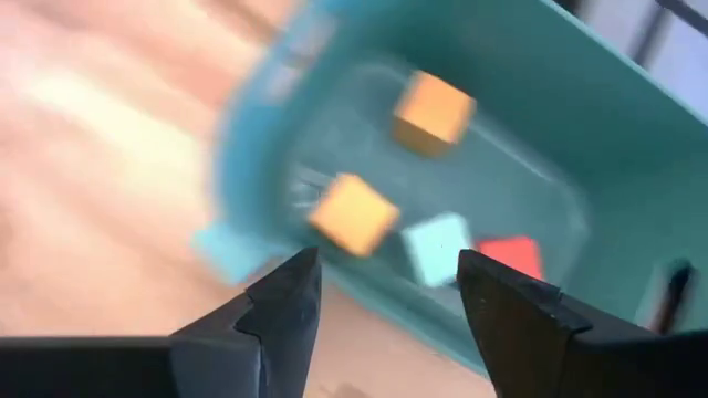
Straight-line distance, pixel (288, 220) to the teal plastic tray seen at (575, 166)?
Around 167 millimeters.

What is the Euclidean distance between pixel (50, 211) and pixel (384, 321)?
Around 180 millimeters.

Can you tell if pixel (498, 305) is closer to the camera than pixel (410, 219)? Return a boolean.
True

Depth estimate for the teal plastic tray seen at (575, 166), please.
Around 205 millimeters.

